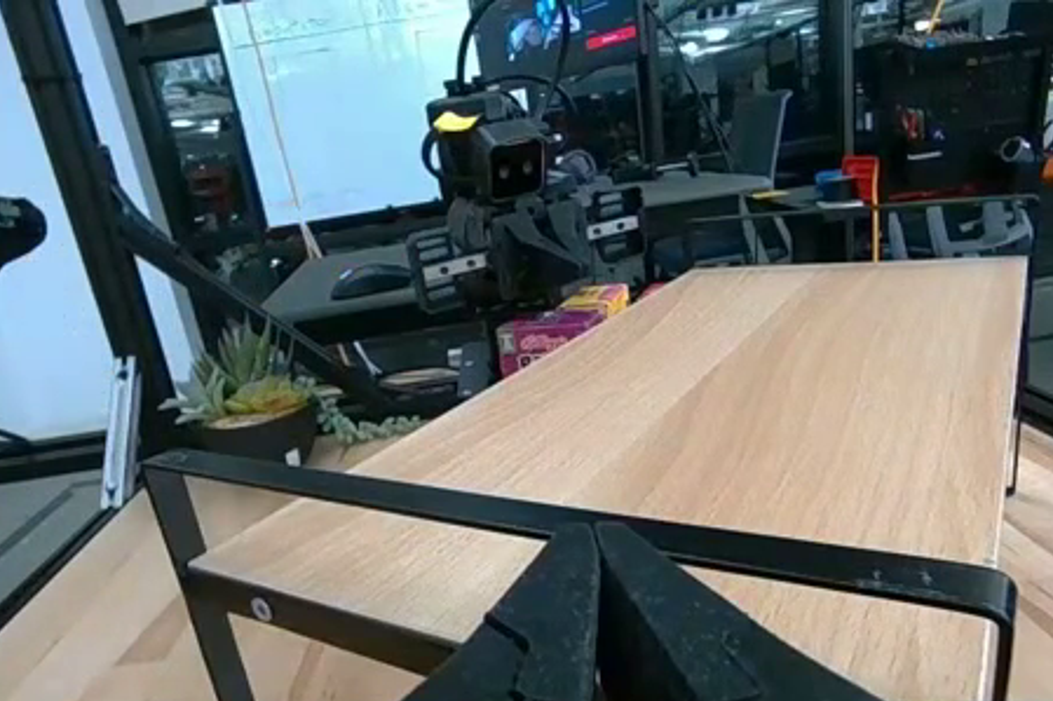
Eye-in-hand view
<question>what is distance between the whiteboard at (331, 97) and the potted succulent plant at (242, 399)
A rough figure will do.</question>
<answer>123 inches</answer>
